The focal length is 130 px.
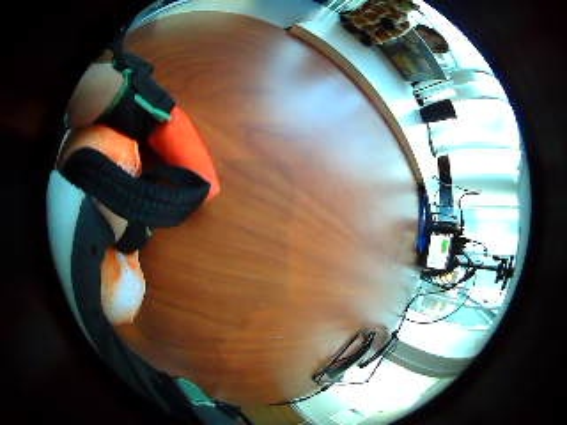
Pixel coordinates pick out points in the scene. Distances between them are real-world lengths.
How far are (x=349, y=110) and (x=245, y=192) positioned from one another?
0.129 m

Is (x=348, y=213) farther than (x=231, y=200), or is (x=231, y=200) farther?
(x=348, y=213)

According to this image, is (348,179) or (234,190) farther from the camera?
(348,179)

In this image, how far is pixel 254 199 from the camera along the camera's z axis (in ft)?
0.259

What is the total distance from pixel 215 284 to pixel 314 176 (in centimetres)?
10.0

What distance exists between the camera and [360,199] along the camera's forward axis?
119 mm

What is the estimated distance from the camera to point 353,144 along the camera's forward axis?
4.42 inches

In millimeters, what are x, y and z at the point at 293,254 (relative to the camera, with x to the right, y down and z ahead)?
(4, 35, 91)

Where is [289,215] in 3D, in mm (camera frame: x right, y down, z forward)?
(1, 7, 89)

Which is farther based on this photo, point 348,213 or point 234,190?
point 348,213

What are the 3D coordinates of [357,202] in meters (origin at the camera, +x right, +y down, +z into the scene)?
(0.065, -0.002, 0.117)

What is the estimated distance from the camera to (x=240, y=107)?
71 mm

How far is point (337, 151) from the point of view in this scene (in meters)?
0.105

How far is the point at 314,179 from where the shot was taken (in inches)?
3.80

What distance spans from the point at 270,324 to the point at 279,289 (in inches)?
1.44

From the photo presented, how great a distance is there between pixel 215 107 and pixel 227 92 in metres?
0.014

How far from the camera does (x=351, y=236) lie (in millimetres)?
115

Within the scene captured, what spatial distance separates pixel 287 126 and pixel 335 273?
12.7 centimetres

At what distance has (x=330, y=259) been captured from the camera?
10.5cm

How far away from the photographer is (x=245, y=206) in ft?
0.253

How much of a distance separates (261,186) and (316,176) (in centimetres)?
4.2
